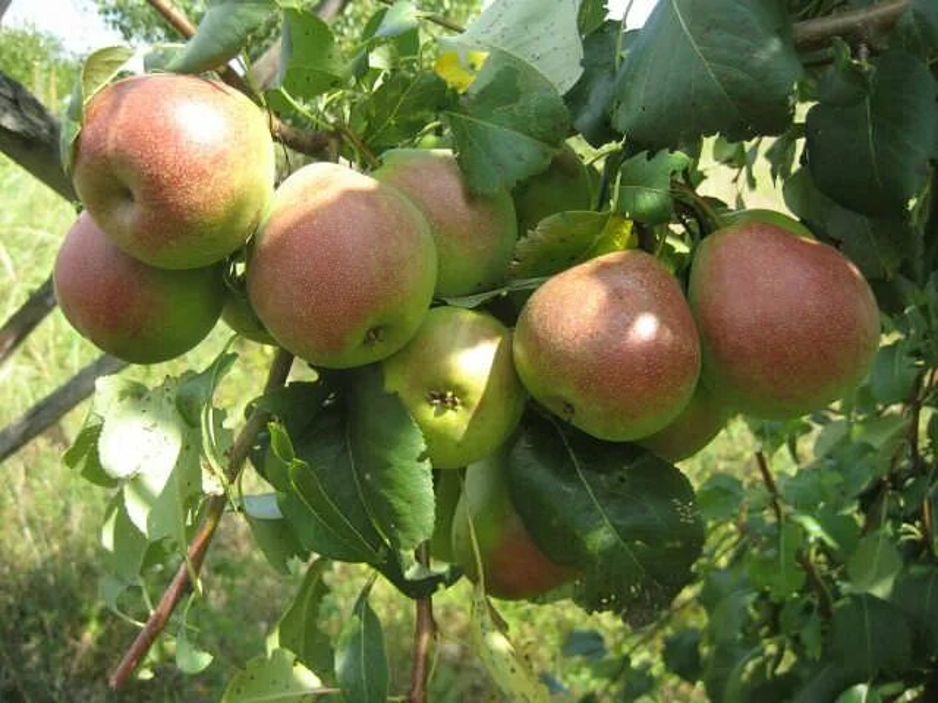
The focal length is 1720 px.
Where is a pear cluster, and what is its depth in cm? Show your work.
Location: (430, 257)
Edge pixels: (78, 192), (846, 391)
Apparent size = sqrt((846 - 78)^2 + (391 - 192)^2) = 793 px
Real size ≈ 28.0 cm
Depth = focal length * real size / apparent size = 1720 * 28.0 / 793 = 60.7 cm
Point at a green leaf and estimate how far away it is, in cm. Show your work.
Location: (606, 516)
Edge pixels: (518, 434), (682, 586)
Apparent size = sqrt((682 - 518)^2 + (586 - 434)^2) = 224 px
Real size ≈ 8.2 cm
Depth = focal length * real size / apparent size = 1720 * 8.2 / 224 = 63.0 cm
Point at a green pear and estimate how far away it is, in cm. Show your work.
Location: (342, 267)
Edge pixels: (326, 163), (355, 365)
Apparent size = sqrt((355 - 326)^2 + (365 - 163)^2) = 204 px
Real size ≈ 7.1 cm
Depth = focal length * real size / apparent size = 1720 * 7.1 / 204 = 59.9 cm
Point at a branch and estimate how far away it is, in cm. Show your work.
Location: (201, 533)
Edge pixels: (116, 689), (292, 355)
Apparent size = sqrt((292 - 116)^2 + (689 - 355)^2) = 378 px
Real size ≈ 13.7 cm
Depth = focal length * real size / apparent size = 1720 * 13.7 / 378 = 62.3 cm
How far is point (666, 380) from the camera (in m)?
0.591
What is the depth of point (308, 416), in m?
0.626
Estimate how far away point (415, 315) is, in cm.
60.6
